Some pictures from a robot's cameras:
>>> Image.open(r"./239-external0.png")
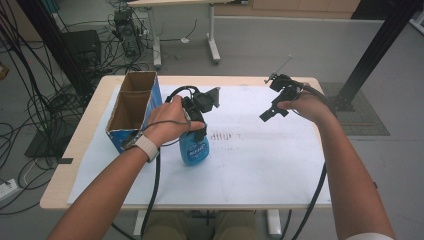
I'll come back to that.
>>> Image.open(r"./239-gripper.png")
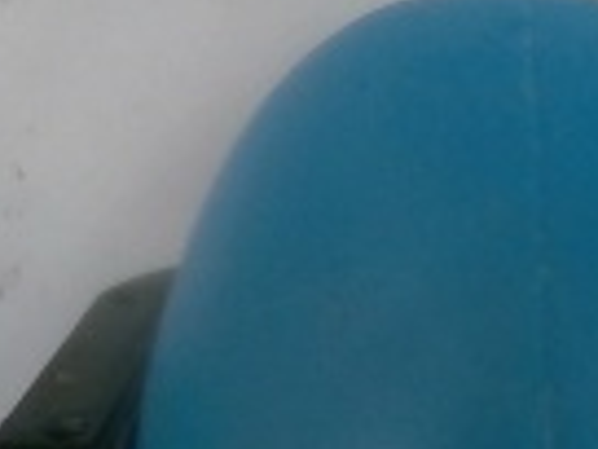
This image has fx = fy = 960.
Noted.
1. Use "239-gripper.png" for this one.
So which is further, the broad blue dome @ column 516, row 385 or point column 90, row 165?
The more distant is point column 90, row 165.
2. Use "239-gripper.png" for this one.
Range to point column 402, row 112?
Around 84 mm.
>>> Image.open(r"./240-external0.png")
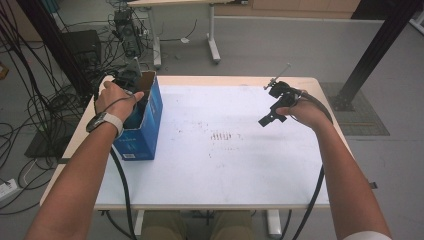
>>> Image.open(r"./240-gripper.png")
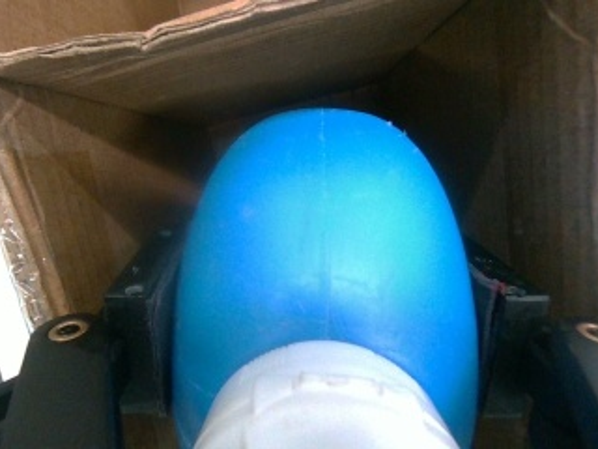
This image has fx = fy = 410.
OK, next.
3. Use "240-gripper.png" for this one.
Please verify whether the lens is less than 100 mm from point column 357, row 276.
yes
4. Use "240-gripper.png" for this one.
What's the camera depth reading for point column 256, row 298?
Close to 68 mm.
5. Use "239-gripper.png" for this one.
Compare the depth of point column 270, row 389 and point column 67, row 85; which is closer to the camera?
Point column 270, row 389 is closer.
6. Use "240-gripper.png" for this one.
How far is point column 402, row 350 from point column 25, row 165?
Roughly 75 mm.
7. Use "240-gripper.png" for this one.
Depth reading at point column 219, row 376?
I'd say 68 mm.
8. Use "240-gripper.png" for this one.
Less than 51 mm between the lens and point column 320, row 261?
no
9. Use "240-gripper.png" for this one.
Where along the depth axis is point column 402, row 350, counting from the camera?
67 mm.
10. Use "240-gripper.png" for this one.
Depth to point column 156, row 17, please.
About 170 mm.
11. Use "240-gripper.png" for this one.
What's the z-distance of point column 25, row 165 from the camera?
I'd say 72 mm.
